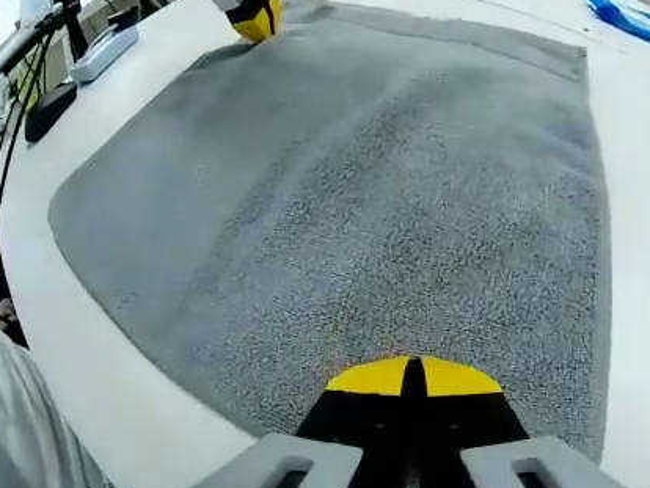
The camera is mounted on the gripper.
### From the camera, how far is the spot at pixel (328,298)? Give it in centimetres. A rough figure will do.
Somewhere near 14 cm.

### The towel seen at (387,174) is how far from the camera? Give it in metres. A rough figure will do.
The depth is 0.17 m.

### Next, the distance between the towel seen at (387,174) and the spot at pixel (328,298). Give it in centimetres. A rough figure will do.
Somewhere around 7 cm.

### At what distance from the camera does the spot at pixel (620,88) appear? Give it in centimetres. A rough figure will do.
19 cm.

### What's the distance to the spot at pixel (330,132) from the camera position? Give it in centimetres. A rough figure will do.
It's 19 cm away.

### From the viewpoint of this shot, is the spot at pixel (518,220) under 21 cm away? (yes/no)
Yes.

